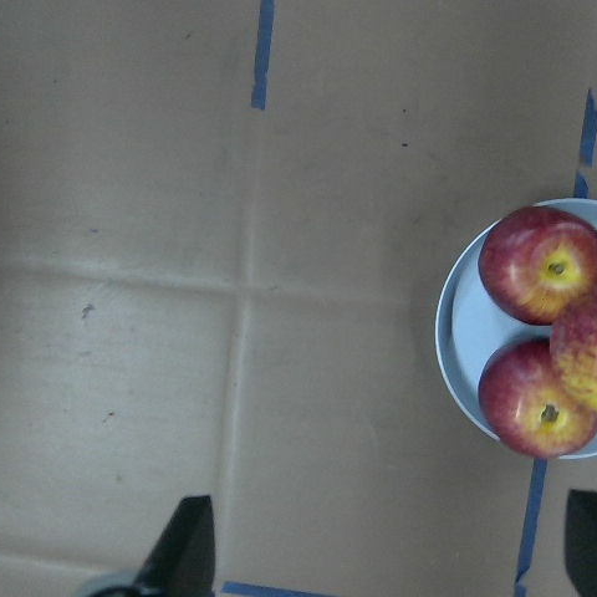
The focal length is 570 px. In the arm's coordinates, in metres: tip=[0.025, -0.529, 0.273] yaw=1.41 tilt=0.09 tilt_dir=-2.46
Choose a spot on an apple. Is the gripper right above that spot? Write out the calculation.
Apple: at (544, 258)
Where the gripper would land: (384, 362)
Error right in the image ≈ 0.097 m
Error up in the image ≈ 0.075 m
Image right, in the arm's axes = (cos(yaw), sin(yaw)) = (cos(1.41), sin(1.41)) = (0.160, 0.987)
Image up, in the arm's axes = (-sin(yaw), cos(yaw)) = (-0.987, 0.160)
Move = error right · image right + error up · image up = 0.097 · (0.160, 0.987) + 0.075 · (-0.987, 0.160) = (-0.059, 0.108) m
Target = tip + move = (0.025, -0.529) + (-0.059, 0.108) = (-0.034, -0.421) m
Length of the move = √((-0.059)² + 0.108²) = 0.123 m
Lined up (within 0.02 m)? 0.123 ≥ 0.02, so no
